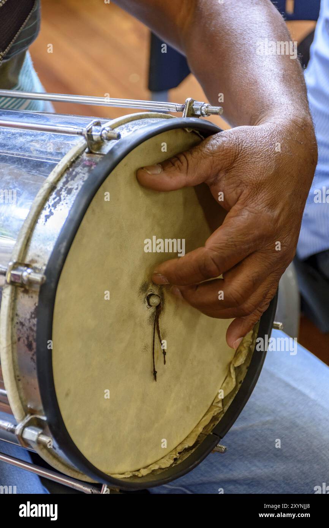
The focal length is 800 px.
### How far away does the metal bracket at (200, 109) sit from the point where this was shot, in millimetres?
614 millimetres

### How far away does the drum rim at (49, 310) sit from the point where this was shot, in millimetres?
499 millimetres

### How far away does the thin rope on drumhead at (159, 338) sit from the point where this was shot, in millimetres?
615 millimetres

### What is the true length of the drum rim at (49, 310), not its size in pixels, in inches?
8.8 inches

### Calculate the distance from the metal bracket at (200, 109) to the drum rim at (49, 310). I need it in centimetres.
21.2 centimetres

